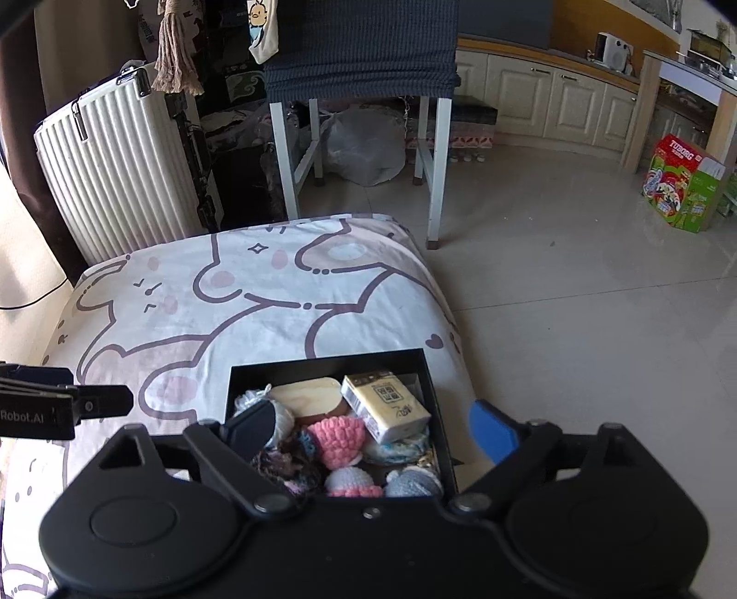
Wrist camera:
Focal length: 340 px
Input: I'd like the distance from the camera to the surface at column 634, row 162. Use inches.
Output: Around 53.6 inches.
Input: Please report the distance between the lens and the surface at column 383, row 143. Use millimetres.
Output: About 1008 millimetres.
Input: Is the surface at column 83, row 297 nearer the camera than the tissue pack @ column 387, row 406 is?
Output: No
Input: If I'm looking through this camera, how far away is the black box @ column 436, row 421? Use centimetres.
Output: 30.4 centimetres.
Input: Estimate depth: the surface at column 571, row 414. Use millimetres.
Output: It's 537 millimetres away.
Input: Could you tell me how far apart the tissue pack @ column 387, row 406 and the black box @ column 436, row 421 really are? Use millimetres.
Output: About 48 millimetres.
